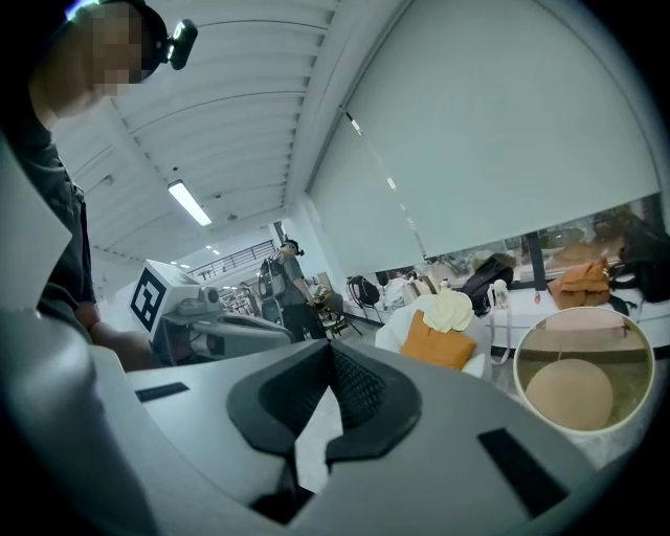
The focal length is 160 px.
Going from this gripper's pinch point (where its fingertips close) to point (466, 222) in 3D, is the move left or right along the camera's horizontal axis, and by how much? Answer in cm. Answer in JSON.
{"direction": "right", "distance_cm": 93.5}

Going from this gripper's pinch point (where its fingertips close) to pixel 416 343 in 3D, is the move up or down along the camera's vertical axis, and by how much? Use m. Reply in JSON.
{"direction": "down", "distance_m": 0.521}

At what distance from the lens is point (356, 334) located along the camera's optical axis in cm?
220.6

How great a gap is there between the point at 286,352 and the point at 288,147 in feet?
8.998

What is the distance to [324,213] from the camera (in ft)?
8.977

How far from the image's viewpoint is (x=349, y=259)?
2561mm

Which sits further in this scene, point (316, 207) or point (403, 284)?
point (316, 207)

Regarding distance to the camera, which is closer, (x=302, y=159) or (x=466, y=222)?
(x=466, y=222)

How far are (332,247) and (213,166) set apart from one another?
2.304 metres

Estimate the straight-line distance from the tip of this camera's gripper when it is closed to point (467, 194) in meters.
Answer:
1.247

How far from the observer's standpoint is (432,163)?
36.53 inches

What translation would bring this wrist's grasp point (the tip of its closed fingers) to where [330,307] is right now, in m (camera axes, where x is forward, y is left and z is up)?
(2.081, 0.021, -0.575)

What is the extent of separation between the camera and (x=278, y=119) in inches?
59.64

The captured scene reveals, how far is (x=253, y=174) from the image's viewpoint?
2.240 metres

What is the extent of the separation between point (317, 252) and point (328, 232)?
472 millimetres

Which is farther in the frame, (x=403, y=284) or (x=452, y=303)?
(x=403, y=284)

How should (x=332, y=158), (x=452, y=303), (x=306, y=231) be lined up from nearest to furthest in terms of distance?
(x=452, y=303) → (x=332, y=158) → (x=306, y=231)

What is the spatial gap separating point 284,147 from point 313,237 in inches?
64.30

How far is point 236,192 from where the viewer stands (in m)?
2.402

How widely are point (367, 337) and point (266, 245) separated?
11.565 feet

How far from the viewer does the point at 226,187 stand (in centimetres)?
217.8

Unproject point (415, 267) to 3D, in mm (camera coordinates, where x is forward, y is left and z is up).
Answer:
(1875, -1048, -60)

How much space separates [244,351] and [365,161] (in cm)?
181.3

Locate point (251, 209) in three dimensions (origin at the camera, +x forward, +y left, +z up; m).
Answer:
(3.193, 1.774, 1.166)

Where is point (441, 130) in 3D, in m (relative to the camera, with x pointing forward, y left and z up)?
(0.752, -0.732, 0.891)

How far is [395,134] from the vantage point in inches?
41.64

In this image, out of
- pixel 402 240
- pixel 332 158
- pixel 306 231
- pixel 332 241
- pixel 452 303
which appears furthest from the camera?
pixel 306 231
